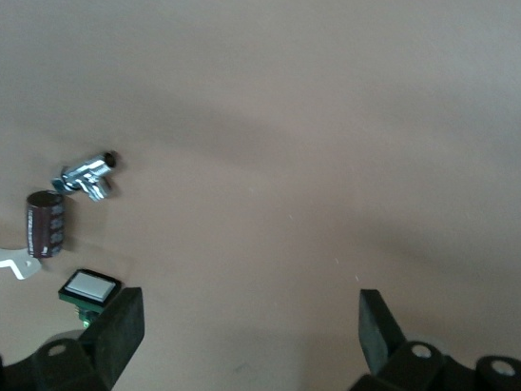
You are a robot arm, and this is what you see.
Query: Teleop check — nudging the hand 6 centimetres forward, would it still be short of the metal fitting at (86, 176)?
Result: yes
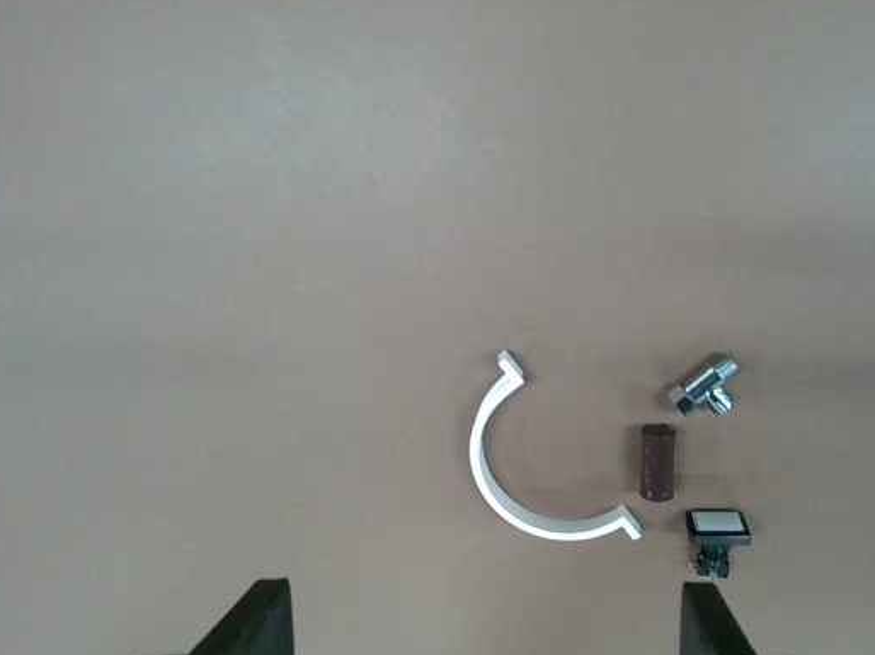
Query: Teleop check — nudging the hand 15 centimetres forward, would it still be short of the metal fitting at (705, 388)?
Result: yes
